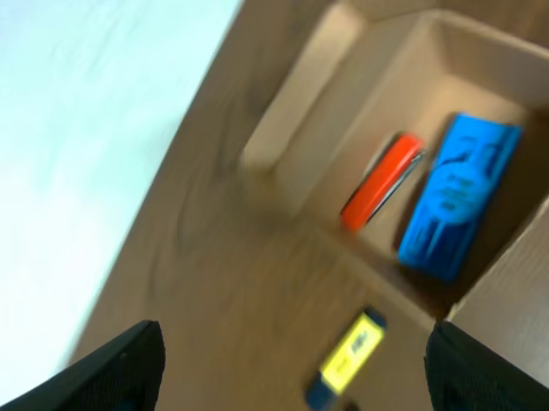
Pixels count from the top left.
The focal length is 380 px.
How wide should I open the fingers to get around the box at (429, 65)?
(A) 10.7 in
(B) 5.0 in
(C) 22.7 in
A
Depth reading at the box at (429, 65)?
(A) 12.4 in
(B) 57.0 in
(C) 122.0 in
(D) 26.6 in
A
